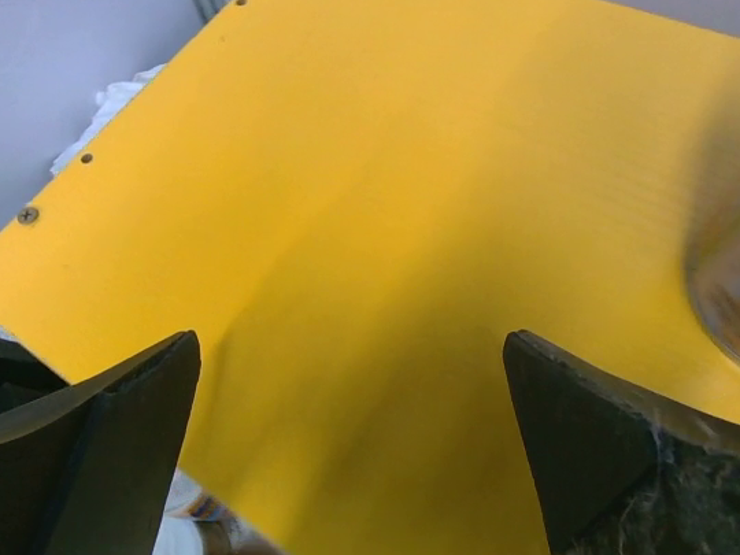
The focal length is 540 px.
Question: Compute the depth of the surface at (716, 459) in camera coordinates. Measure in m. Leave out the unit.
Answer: 0.065

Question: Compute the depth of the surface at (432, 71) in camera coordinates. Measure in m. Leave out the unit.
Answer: 0.209

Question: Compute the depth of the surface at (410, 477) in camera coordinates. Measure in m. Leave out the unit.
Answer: 0.147

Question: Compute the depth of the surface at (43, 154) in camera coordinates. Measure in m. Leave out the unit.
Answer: 0.670

